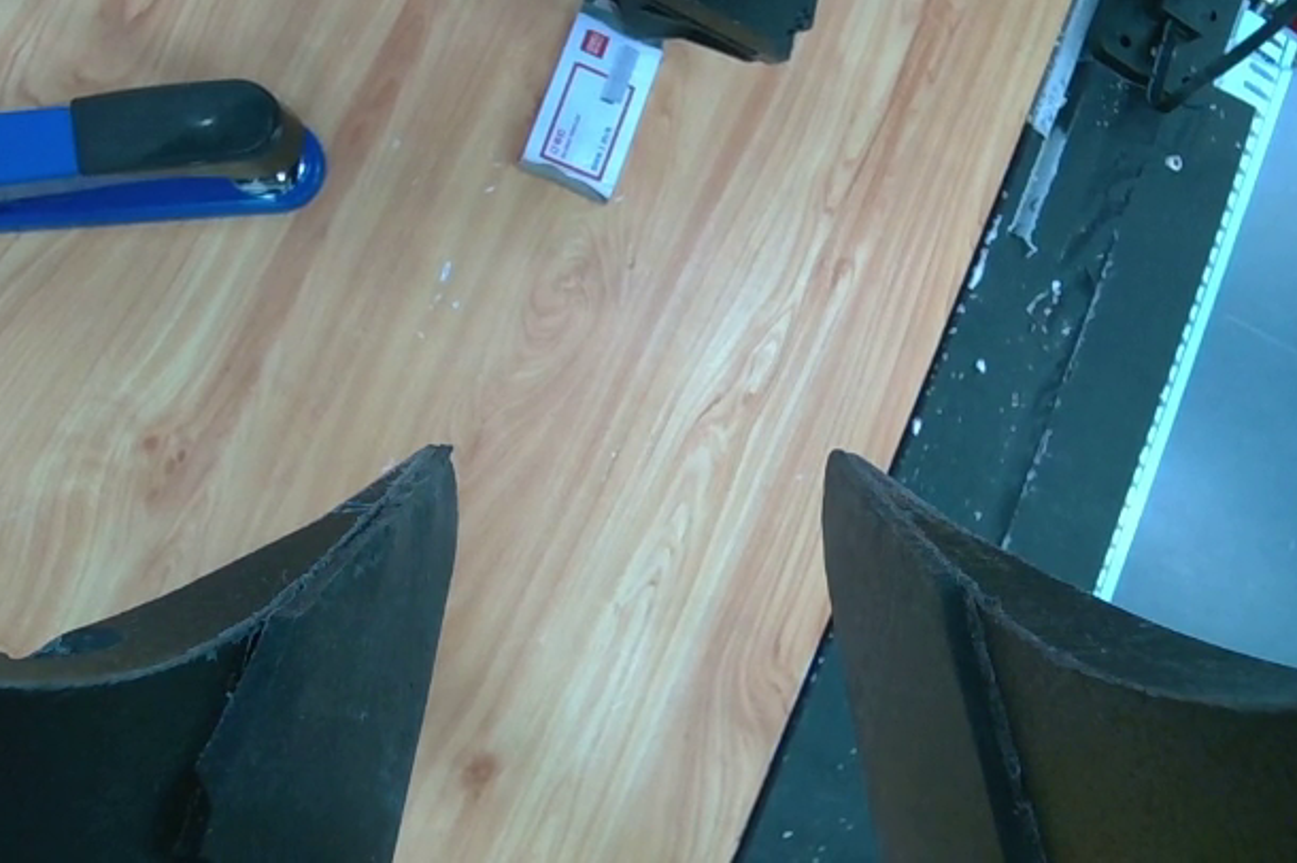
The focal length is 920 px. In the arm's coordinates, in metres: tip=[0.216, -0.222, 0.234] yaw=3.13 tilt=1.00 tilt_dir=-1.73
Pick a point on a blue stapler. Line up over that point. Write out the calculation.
Blue stapler: pixel (169, 151)
Going straight down, the gripper lands at: (516, 453)
Offset right in the picture: about -0.117 m
Offset up in the picture: about 0.095 m
Picture right, in the arm's axes = (cos(yaw), sin(yaw)) = (cos(3.13), sin(3.13)) = (-1.000, 0.012)
Picture up, in the arm's axes = (-sin(yaw), cos(yaw)) = (-0.012, -1.000)
Move = offset right * picture right + offset up * picture up = -0.117 * (-1.000, 0.012) + 0.095 * (-0.012, -1.000) = (0.116, -0.096) m
Target = tip + move = (0.216, -0.222) + (0.116, -0.096) = (0.332, -0.318) m
Distance to move = sqrt(0.116^2 + (-0.096)^2) = 0.151 m
Lined up already (within 0.02 m)? 0.151 >= 0.02, so no
